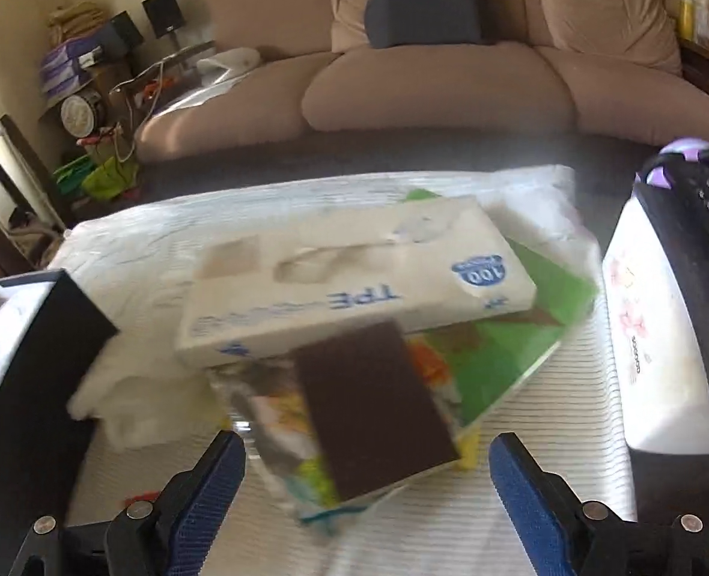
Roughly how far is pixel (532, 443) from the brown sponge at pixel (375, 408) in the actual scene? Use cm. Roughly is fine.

Straight line: 11 cm.

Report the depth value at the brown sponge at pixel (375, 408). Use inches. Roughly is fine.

It's roughly 8 in from the lens.

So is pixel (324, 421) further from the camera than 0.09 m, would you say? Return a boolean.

True

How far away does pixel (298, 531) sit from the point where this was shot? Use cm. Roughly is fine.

Close to 19 cm.

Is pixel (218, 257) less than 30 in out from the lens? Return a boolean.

True

